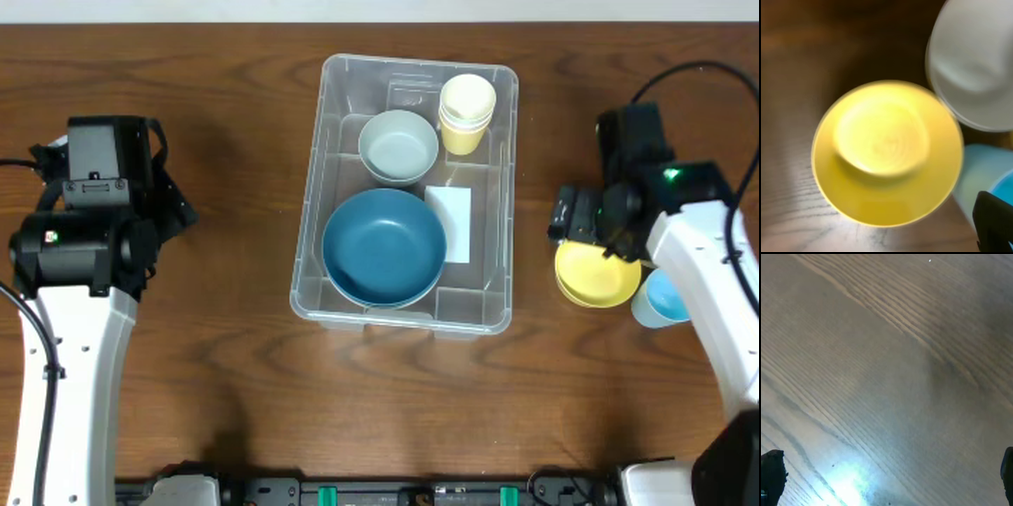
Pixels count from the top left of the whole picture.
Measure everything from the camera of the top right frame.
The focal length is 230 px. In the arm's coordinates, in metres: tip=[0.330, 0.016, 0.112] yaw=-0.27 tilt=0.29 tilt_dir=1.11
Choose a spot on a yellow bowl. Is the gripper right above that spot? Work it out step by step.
Yellow bowl: at (886, 151)
Where the gripper would land: (854, 144)
Error right in the image ≈ 0.030 m
Error up in the image ≈ -0.007 m
Image right, in the arm's axes = (cos(yaw), sin(yaw)) = (cos(-0.27), sin(-0.27)) = (0.964, -0.267)
Image up, in the arm's axes = (-sin(yaw), cos(yaw)) = (0.267, 0.964)
Move = error right * image right + error up * image up = 0.030 * (0.964, -0.267) + (-0.007) * (0.267, 0.964) = (0.027, -0.015) m
New position = tip + move = (0.330, 0.016) + (0.027, -0.015) = (0.357, 0.001) m
Length of the move = sqrt(0.027^2 + (-0.015)^2) = 0.031 m
Lined up (within 0.02 m)? 0.031 >= 0.02, so no
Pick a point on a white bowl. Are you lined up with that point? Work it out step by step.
White bowl: at (1004, 59)
Where the gripper would land: (854, 144)
Error right in the image ≈ 0.139 m
Error up in the image ≈ 0.080 m
Image right, in the arm's axes = (cos(yaw), sin(yaw)) = (cos(-0.27), sin(-0.27)) = (0.964, -0.267)
Image up, in the arm's axes = (-sin(yaw), cos(yaw)) = (0.267, 0.964)
Move = error right * image right + error up * image up = 0.139 * (0.964, -0.267) + 0.080 * (0.267, 0.964) = (0.155, 0.040) m
New position = tip + move = (0.330, 0.016) + (0.155, 0.040) = (0.485, 0.056) m
Length of the move = sqrt(0.155^2 + 0.040^2) = 0.160 m
Lined up (within 0.02 m)? 0.160 >= 0.02, so no
